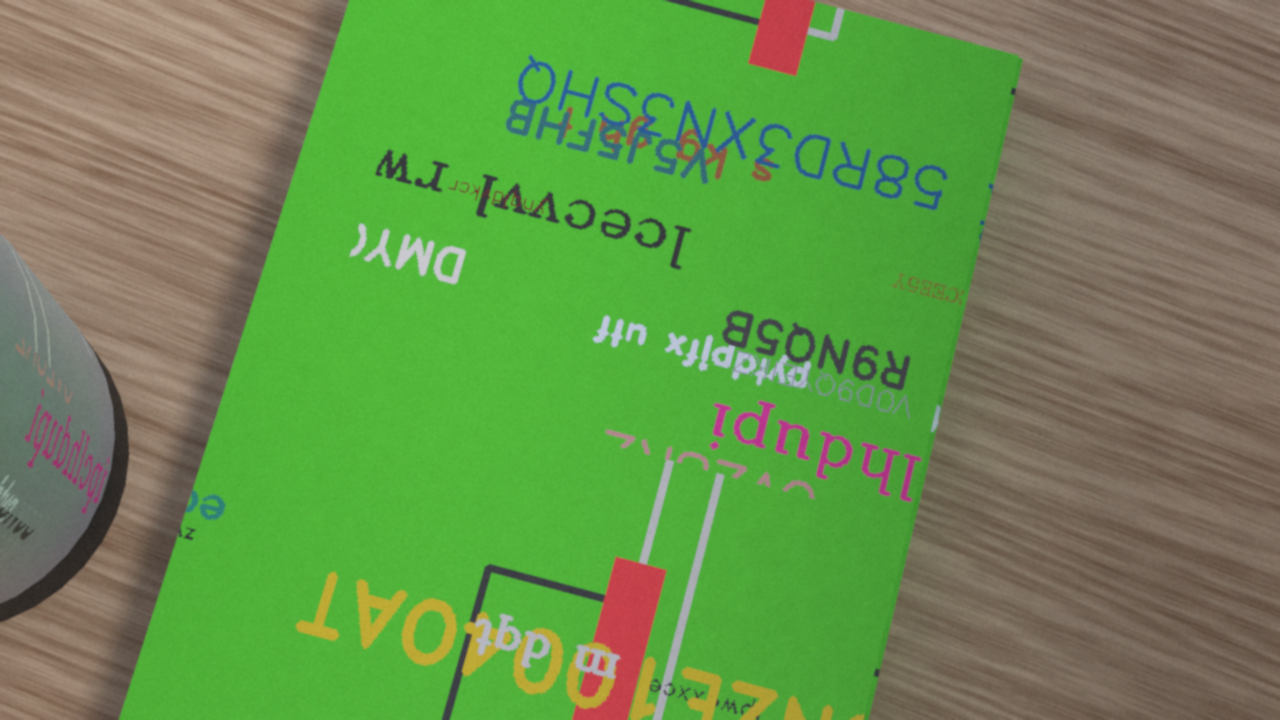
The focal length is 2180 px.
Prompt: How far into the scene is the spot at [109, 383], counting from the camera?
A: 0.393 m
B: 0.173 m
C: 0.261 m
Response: A

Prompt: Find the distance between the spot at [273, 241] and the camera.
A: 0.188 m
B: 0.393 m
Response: B

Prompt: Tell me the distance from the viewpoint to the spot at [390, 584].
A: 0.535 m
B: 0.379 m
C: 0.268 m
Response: B

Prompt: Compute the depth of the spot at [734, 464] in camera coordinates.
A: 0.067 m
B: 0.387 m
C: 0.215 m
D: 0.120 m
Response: B

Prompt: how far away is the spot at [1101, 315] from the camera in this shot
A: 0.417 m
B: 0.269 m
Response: A

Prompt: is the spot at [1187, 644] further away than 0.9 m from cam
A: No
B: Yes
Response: A

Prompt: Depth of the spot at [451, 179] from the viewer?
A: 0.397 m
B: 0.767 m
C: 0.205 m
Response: A

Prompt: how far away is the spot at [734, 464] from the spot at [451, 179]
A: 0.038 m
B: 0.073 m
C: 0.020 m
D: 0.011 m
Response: B

